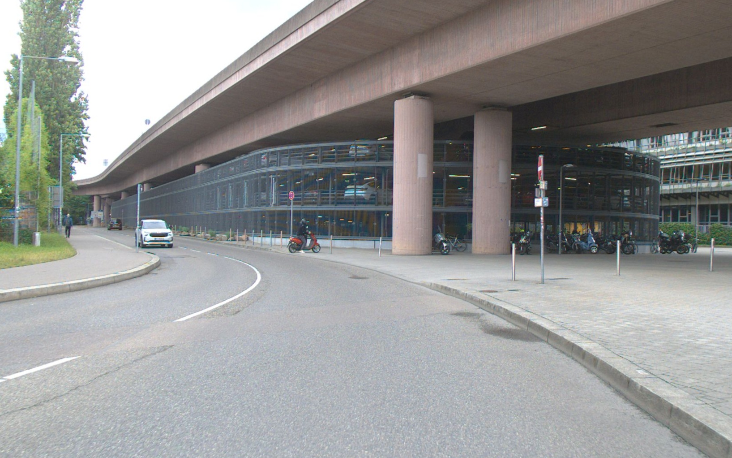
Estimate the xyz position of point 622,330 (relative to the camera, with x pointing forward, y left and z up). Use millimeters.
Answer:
(9493, -3366, -1270)

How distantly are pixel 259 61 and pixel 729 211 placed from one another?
5722cm

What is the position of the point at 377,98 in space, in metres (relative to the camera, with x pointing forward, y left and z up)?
(38.12, -0.60, 6.59)

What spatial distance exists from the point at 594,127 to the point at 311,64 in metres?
18.5

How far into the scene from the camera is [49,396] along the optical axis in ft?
20.1

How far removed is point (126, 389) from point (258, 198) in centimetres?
4626

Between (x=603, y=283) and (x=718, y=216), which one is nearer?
(x=603, y=283)

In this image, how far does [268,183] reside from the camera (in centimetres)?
5080

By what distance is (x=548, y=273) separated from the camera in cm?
2124

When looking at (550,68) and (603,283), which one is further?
(550,68)

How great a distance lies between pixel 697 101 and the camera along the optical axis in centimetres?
3789

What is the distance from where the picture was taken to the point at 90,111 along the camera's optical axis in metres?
74.6

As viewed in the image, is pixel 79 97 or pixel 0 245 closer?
pixel 0 245

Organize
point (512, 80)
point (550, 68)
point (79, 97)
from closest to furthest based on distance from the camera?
point (550, 68), point (512, 80), point (79, 97)

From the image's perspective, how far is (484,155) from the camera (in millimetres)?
37691

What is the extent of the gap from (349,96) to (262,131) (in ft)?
55.9

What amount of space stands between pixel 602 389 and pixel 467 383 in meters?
1.27

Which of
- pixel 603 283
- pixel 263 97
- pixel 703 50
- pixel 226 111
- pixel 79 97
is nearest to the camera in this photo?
pixel 603 283

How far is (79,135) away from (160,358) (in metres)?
72.4

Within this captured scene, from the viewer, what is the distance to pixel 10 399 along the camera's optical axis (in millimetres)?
6059

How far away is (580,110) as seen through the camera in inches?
1804

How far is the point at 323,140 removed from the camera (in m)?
55.1

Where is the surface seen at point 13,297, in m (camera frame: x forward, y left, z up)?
(13.35, 6.49, -1.20)
